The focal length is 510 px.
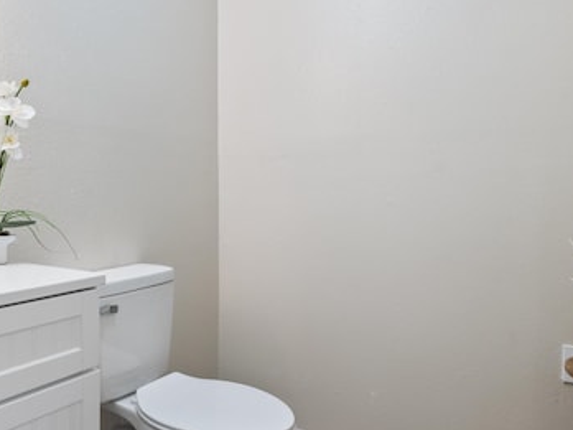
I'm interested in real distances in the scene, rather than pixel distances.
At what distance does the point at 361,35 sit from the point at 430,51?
10.3 inches

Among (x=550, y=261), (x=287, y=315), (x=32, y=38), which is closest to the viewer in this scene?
(x=32, y=38)

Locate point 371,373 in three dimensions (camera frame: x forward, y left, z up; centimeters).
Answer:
(201, -30, -58)

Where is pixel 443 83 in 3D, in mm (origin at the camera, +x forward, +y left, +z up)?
(1823, -536, 460)

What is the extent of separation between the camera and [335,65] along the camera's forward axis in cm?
198

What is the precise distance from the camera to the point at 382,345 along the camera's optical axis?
198 cm

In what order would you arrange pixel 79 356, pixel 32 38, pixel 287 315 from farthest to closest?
pixel 287 315 → pixel 32 38 → pixel 79 356

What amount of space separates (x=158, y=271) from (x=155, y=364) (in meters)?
0.29

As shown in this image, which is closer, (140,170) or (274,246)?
(140,170)

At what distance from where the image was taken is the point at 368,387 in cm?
202

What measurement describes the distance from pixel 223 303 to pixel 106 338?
88 centimetres

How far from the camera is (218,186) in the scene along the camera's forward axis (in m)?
2.23

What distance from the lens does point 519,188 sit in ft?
5.75

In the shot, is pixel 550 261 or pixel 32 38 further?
pixel 550 261

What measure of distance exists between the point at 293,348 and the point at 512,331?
2.63 feet

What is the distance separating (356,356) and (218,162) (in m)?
0.97

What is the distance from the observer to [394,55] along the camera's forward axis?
6.18ft

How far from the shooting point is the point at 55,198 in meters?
1.48

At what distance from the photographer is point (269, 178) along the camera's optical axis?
2.13m

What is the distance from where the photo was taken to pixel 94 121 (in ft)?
5.26

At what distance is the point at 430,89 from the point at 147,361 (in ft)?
4.31

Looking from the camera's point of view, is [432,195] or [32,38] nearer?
[32,38]

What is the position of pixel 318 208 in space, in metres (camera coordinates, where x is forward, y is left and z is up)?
(2.05, -0.12, 0.03)
